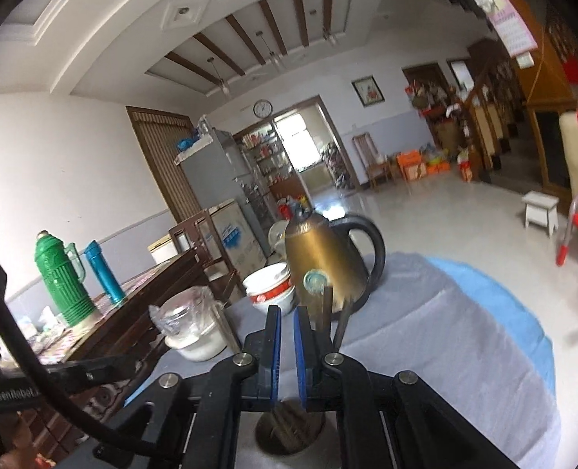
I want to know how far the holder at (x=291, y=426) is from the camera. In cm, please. 20 centimeters
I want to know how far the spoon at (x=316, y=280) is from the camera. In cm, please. 46 centimeters
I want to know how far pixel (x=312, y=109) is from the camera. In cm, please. 430 centimeters
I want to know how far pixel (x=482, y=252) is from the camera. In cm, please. 122 centimeters
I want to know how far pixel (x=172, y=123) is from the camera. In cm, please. 312 centimeters
